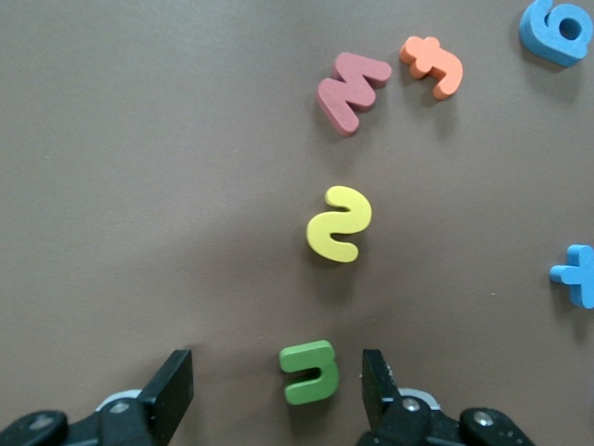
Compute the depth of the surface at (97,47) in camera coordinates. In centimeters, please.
15.0 centimeters
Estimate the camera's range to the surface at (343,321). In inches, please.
6.4 inches
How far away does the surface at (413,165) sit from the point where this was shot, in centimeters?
16.7 centimeters
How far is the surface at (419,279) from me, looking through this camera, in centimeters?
16.7 centimeters
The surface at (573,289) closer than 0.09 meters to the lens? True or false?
false
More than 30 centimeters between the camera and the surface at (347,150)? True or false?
false
